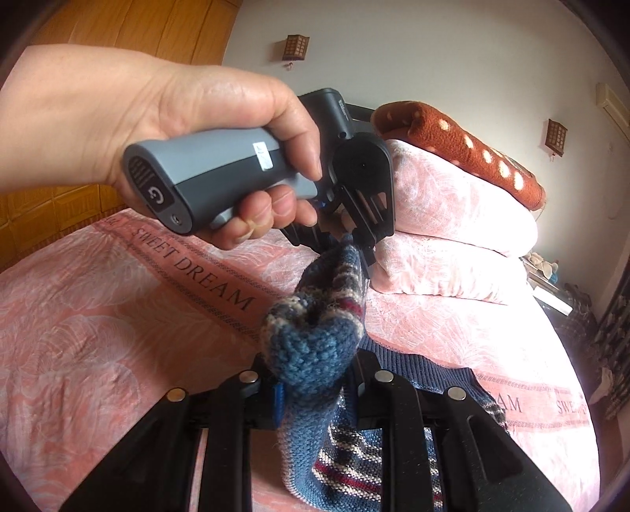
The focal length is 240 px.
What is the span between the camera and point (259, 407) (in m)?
0.07

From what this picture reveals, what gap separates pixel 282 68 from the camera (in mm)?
1506

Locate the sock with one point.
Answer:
[315,334]

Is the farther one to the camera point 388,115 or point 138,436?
point 388,115

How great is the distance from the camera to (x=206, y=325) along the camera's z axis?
1.142ft

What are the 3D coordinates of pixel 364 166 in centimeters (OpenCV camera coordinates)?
(4.0, -8.0, 17.5)

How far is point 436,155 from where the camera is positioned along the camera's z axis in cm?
48.8

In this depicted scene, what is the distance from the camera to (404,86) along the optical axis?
1280 mm

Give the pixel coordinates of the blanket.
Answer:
(98, 334)

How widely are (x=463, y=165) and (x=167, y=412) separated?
2.228ft

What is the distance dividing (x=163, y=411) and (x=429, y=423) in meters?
0.09

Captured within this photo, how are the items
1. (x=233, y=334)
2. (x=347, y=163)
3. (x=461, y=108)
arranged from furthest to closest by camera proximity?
(x=461, y=108), (x=233, y=334), (x=347, y=163)

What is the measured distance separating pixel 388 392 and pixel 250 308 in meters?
0.36

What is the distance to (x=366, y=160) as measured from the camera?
0.559ft

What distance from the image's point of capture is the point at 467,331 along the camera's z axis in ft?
1.57

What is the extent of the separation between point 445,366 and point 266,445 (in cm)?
33.8

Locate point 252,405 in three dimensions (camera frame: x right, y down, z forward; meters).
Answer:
(-0.020, 0.045, 0.070)

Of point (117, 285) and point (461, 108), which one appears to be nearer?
point (117, 285)

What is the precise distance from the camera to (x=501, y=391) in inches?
12.84
